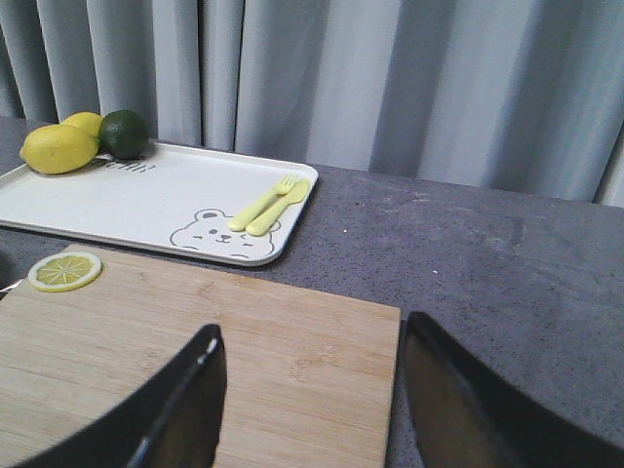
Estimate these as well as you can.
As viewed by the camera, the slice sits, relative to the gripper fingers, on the left.
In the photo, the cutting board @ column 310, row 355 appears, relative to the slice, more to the right.
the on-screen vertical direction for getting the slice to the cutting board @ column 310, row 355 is down
